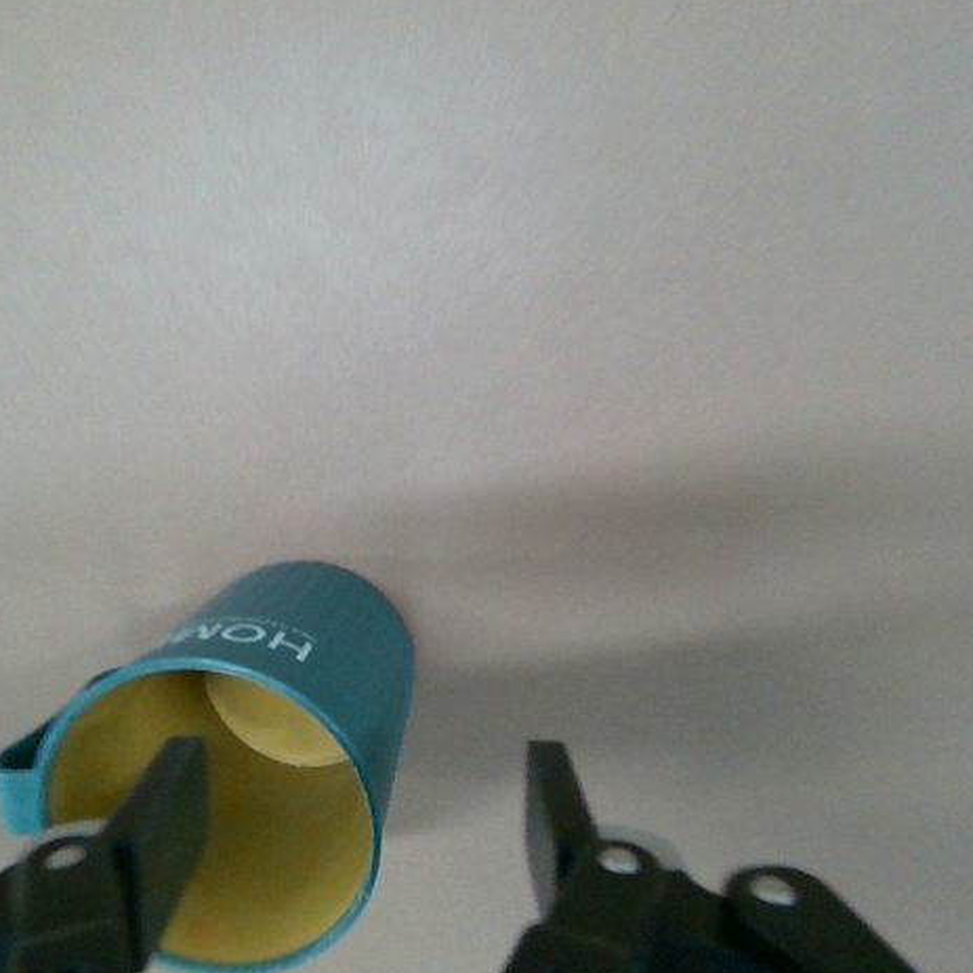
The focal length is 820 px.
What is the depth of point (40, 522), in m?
0.280
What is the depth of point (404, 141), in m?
0.248
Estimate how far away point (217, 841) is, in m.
0.230
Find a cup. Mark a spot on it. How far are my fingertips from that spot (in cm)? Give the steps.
Where the fingertips would meet: pixel (372, 778), depth ≈ 16.4 cm
Cup: pixel (291, 673), depth ≈ 18.9 cm
Ahead = object depth - fingertip depth = 18.9 - 16.4 = 2.5 cm
Right of the fingertips ≈ -2.1 cm
Down from the fingertips ≈ -1.5 cm
Straight-line distance = √(ahead² + right² + down²) = √(2.5² + (-2.1)² + (-1.5)²) = 3.6 cm
